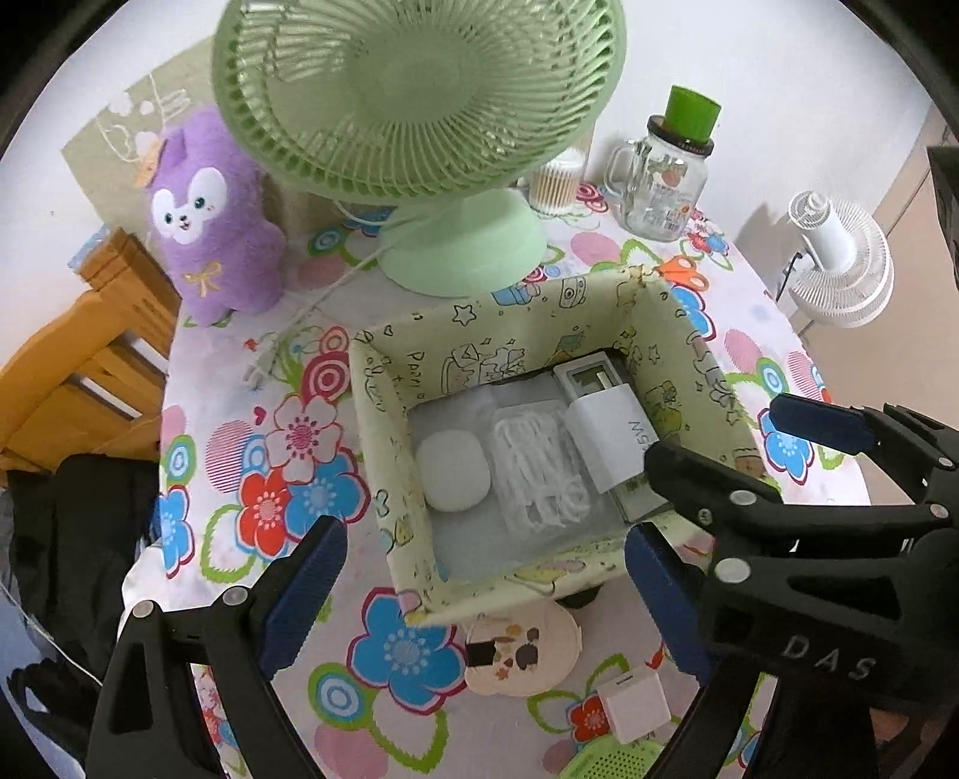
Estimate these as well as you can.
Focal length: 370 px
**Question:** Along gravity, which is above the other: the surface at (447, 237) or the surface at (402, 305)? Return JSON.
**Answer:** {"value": "surface at (447, 237)"}

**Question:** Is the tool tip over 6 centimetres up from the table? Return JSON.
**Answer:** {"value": true}

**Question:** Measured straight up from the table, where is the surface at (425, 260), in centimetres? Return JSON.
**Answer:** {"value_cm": 1.6}

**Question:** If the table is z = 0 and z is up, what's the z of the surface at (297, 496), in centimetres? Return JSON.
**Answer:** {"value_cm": 0.0}

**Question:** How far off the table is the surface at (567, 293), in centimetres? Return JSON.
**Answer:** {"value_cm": 9.2}

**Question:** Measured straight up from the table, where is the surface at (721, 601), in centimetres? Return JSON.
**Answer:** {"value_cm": 19.1}

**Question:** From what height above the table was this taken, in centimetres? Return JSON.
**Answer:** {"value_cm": 25.0}

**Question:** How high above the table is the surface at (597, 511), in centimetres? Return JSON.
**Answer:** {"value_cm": 2.1}

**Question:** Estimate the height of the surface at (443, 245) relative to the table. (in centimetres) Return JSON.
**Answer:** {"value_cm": 2.3}

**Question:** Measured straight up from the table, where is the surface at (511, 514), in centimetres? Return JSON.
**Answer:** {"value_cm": 2.1}

